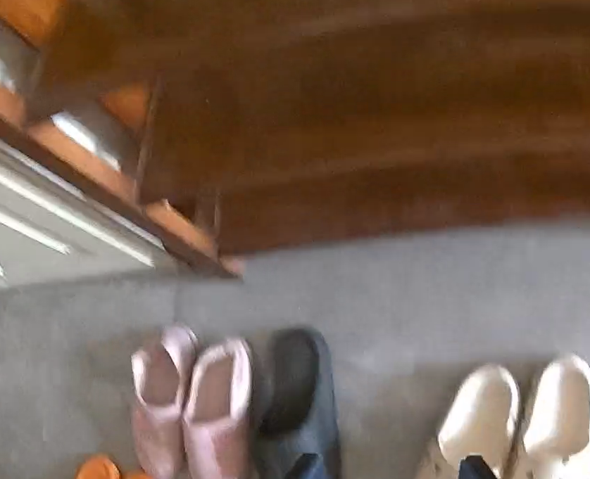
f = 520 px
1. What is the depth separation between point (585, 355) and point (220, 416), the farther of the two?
About 11.6 centimeters
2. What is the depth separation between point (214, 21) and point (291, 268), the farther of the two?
About 45.6 centimeters
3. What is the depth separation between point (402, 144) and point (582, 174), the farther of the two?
About 12.4 centimeters
